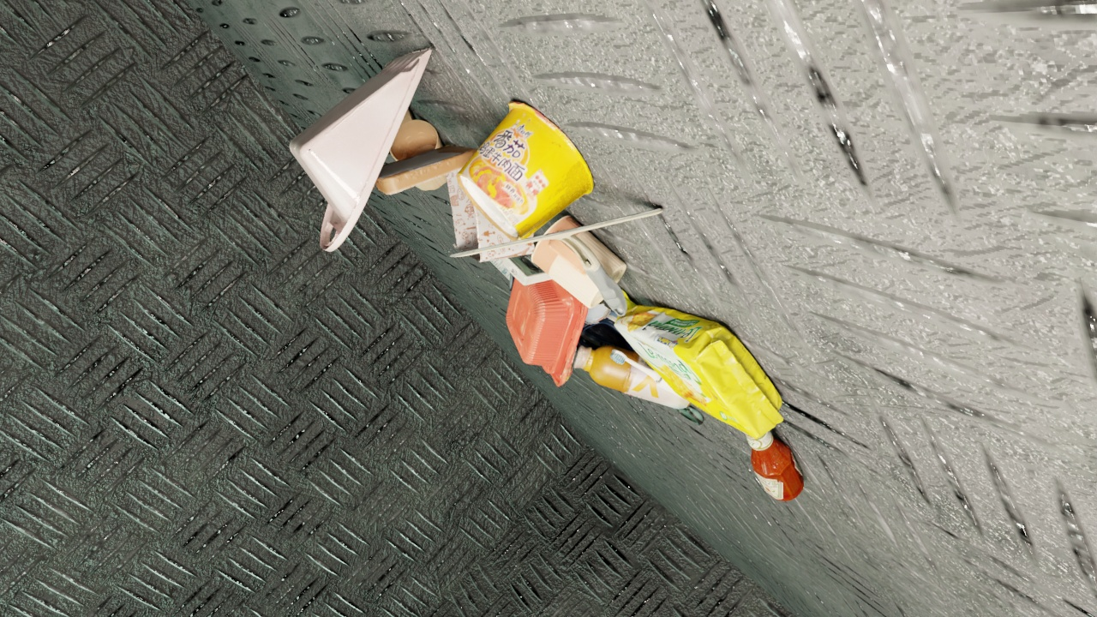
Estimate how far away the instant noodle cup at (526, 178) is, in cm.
92.1
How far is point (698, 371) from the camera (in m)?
0.998
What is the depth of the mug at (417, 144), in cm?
134.8
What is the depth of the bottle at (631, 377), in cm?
122.3
